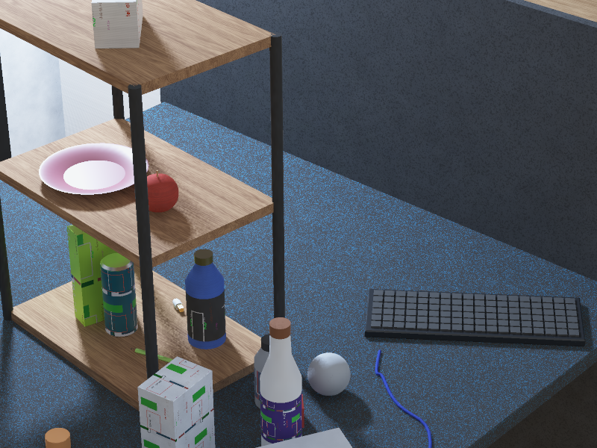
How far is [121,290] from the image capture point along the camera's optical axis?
8.175 ft

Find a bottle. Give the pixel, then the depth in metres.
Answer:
(280, 388), 2.209 metres

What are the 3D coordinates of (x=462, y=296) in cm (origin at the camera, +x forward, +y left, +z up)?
(264.6, -27.8, -12.3)

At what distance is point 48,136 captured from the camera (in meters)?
3.866

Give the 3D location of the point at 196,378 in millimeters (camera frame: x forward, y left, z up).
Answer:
(2208, 144, -219)

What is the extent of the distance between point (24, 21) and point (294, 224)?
0.780 meters

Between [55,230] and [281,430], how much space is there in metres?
0.810

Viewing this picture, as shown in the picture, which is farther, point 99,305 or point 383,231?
point 383,231

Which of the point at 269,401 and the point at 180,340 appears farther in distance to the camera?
the point at 180,340

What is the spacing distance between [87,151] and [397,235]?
64.4cm

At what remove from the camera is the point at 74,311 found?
2588 mm

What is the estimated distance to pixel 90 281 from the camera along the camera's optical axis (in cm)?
253.5

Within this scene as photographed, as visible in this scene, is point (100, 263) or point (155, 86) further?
point (100, 263)

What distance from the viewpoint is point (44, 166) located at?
8.015 ft

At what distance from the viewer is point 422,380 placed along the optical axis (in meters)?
2.462

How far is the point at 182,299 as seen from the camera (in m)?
2.638

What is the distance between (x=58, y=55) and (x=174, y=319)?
1.856 ft

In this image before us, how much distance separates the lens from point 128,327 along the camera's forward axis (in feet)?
8.304
